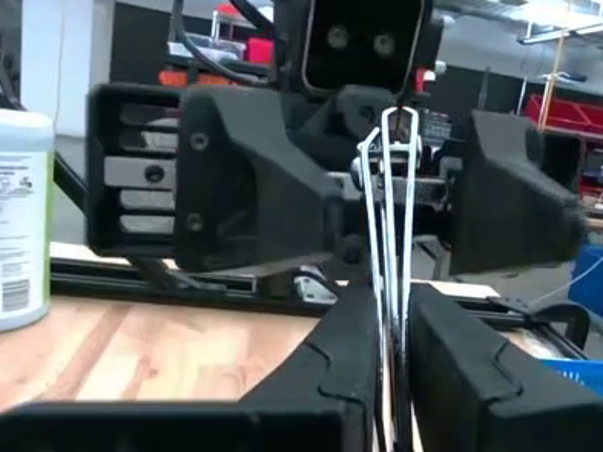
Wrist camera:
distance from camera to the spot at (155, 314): 59.2 cm.
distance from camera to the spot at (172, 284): 62.5 cm.
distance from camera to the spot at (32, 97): 431.5 cm.
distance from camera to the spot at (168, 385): 46.2 cm.
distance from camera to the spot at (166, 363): 49.5 cm.
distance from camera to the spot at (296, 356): 7.1 cm.
